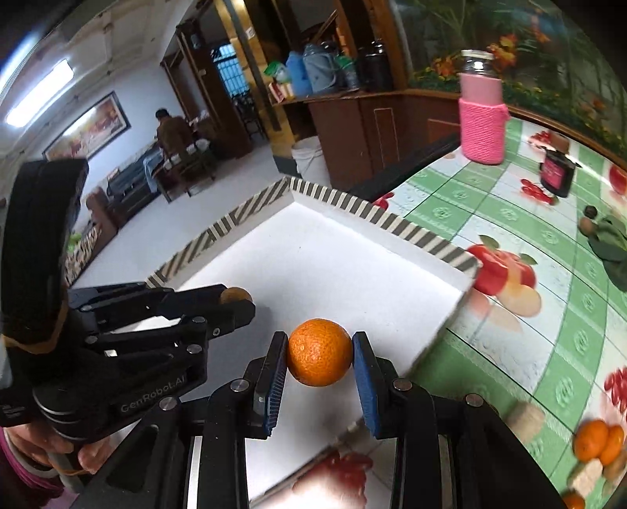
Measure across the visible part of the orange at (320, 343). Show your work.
Real span ≈ 3.3 cm
Edges: (320, 318), (320, 386)
Span in the image = 386 - 318 = 68 px
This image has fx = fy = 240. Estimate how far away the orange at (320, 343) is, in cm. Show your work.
Depth = focal length × real span / span in the image = 240 × 3.3 / 68 = 11.6 cm
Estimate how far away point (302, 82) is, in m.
1.173
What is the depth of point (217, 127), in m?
2.800
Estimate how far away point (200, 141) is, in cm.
247.6
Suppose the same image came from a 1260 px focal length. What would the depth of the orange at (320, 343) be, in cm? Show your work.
Depth = focal length × real span / span in the image = 1260 × 3.3 / 68 = 61.1 cm
